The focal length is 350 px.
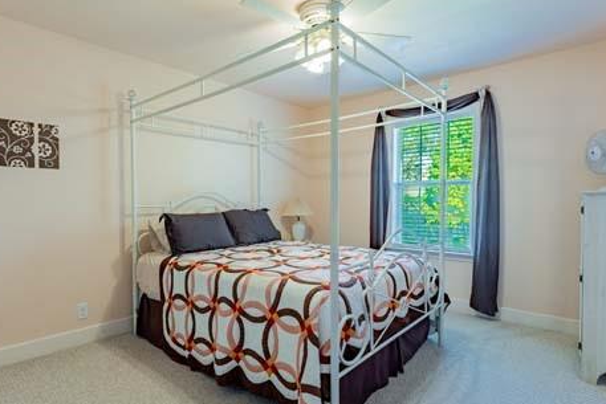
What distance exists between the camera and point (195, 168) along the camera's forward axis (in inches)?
140

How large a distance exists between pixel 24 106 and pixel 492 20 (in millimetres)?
3389

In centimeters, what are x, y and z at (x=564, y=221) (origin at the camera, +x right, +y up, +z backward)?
(223, -17, -303)

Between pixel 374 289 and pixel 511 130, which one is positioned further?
pixel 511 130

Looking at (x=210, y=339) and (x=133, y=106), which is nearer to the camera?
(x=210, y=339)

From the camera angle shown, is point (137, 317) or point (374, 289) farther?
point (137, 317)

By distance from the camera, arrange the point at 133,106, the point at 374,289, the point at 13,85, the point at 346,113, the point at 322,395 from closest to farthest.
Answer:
1. the point at 322,395
2. the point at 374,289
3. the point at 13,85
4. the point at 133,106
5. the point at 346,113

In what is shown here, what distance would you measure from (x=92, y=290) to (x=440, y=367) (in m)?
2.74

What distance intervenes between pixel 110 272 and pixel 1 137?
4.12 ft

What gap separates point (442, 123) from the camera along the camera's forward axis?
2705mm

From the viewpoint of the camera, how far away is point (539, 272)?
10.4 feet

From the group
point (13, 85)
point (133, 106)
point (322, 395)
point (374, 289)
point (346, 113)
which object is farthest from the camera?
point (346, 113)

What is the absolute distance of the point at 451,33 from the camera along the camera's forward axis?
8.89 ft

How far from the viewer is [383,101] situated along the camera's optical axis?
13.6ft

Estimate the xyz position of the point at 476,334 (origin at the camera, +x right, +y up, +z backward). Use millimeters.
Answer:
(1474, -1131, -2984)

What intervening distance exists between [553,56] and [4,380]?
4780 millimetres

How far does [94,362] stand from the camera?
2462 mm

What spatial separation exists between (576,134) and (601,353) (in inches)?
69.7

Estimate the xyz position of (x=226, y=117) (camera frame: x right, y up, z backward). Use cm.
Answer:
(-84, 92, -384)

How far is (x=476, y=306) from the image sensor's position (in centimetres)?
337

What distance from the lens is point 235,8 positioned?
92.0 inches

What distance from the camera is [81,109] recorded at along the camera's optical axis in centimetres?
279

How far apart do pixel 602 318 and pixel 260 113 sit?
3592 mm
